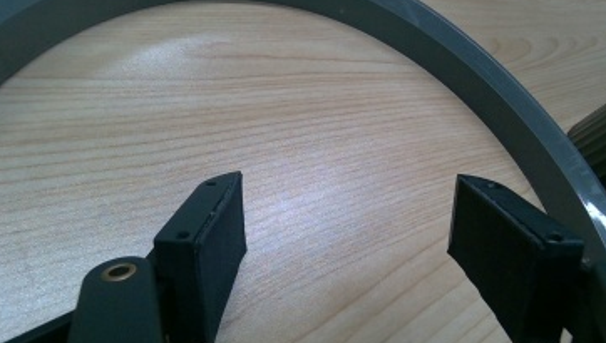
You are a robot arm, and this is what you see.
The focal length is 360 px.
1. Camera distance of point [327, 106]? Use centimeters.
Depth: 14.9cm.
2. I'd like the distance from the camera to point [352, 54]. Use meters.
About 0.172m.
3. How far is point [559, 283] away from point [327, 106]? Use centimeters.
10.5cm
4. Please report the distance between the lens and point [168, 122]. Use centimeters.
I'd estimate 11.7cm.
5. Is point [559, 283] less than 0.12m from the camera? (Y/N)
Y
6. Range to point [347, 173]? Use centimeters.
That's 13.5cm.
